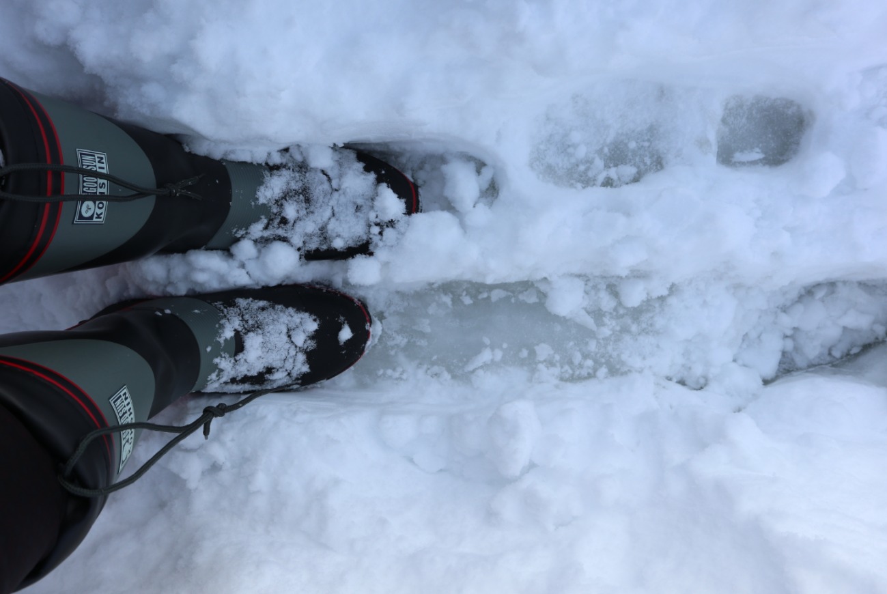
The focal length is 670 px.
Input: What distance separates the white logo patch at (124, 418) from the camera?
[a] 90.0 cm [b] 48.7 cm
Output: [b]
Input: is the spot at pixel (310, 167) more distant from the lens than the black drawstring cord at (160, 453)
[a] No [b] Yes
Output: [b]
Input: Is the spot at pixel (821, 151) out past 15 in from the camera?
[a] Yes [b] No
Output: [a]
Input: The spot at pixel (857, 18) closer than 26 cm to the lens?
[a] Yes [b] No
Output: [b]
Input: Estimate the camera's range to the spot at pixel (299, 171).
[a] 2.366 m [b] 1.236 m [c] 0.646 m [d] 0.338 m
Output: [c]
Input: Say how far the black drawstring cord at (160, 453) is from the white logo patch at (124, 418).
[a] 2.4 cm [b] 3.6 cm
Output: [b]
